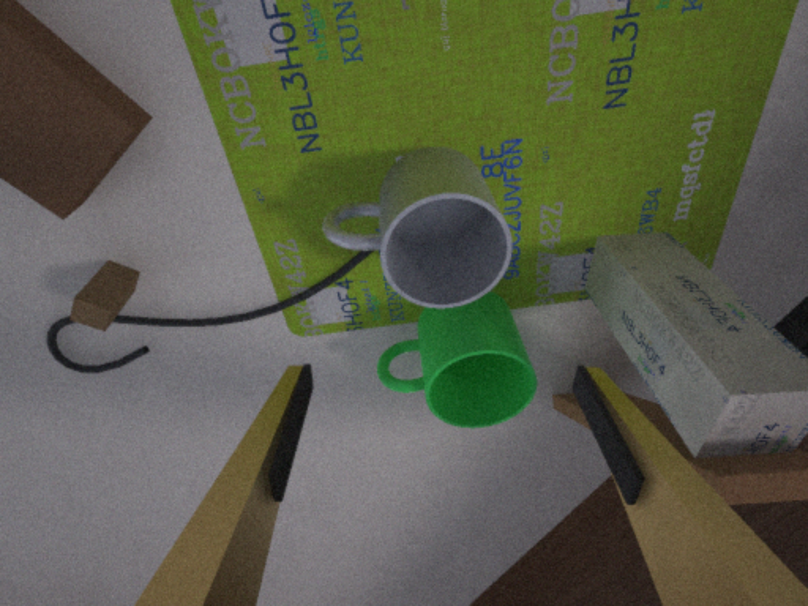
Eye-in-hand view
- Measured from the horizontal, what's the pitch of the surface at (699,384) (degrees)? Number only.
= 90
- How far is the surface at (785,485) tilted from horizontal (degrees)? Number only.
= 38
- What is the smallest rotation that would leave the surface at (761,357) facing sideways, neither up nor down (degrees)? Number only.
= 0
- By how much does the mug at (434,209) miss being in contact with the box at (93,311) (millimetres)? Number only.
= 162
